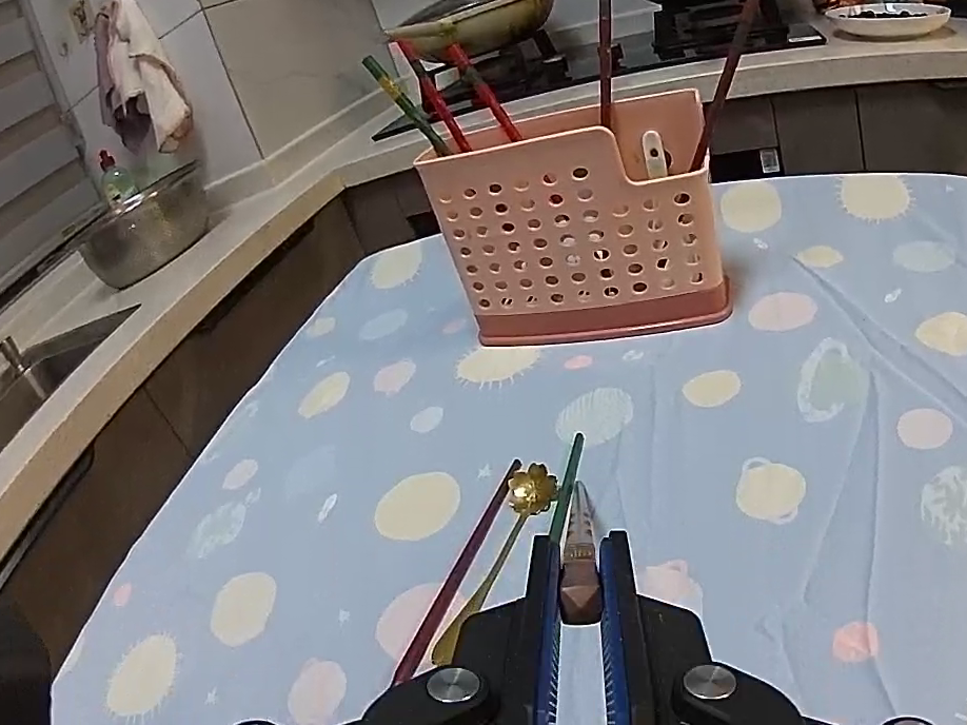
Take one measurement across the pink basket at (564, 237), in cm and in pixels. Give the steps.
Physical size ≈ 15.9 cm
Opposite edges: (555, 113), (593, 338)
Apparent size = √((593 − 555)² + (338 − 113)²) = 228 px
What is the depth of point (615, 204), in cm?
38.9
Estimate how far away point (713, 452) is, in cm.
33.4
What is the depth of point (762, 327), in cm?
40.9
